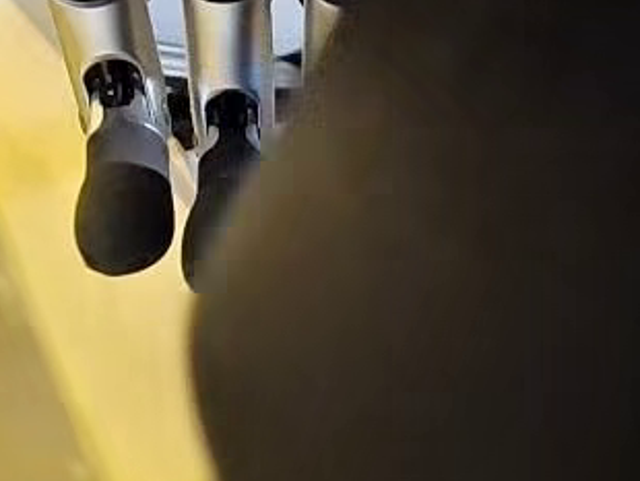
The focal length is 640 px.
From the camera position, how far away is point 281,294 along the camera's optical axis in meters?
0.058

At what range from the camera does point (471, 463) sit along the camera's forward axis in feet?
0.159

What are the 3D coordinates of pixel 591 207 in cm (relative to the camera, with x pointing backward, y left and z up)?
(-4.6, -1.8, 0.2)

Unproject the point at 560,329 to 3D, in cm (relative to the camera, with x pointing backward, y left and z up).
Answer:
(-4.6, -1.7, -0.6)

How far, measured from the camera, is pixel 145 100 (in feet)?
0.402

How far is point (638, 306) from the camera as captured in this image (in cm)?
4.4

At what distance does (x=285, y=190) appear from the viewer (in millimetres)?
59

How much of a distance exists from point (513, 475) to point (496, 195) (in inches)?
0.80

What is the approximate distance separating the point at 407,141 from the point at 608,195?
0.015 meters

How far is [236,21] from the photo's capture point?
119 millimetres

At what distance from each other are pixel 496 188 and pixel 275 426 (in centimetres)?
2.9

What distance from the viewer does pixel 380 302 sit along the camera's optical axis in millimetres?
53

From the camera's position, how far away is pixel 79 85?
120 millimetres

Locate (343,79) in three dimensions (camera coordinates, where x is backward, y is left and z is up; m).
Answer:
(-0.056, -0.002, 0.014)

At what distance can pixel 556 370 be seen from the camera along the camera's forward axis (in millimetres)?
46
